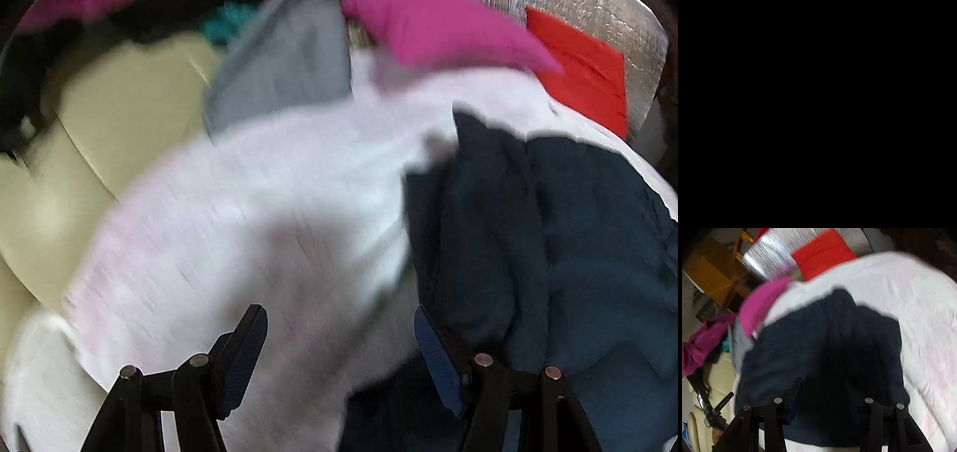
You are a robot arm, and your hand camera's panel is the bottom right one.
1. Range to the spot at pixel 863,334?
approx. 156 millimetres
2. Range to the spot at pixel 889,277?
approx. 241 millimetres
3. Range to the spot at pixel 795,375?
approx. 166 millimetres
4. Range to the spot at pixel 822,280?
approx. 491 millimetres
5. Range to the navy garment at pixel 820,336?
approx. 189 millimetres
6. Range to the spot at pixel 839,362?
approx. 149 millimetres
